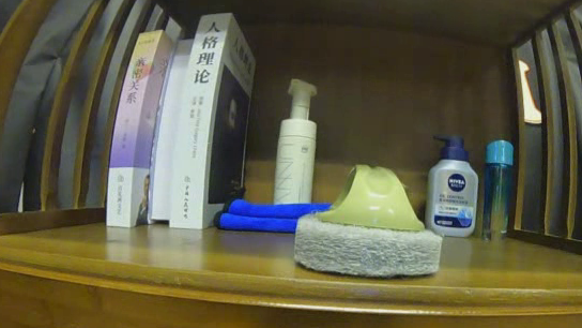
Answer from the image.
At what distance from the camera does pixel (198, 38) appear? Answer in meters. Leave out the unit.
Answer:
0.351
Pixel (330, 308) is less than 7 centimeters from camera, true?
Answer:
no
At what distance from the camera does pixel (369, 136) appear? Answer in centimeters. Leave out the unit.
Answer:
50.4
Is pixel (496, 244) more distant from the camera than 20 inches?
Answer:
no
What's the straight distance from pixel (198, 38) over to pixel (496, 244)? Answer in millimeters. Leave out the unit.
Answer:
403
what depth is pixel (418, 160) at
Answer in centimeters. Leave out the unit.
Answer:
48.9
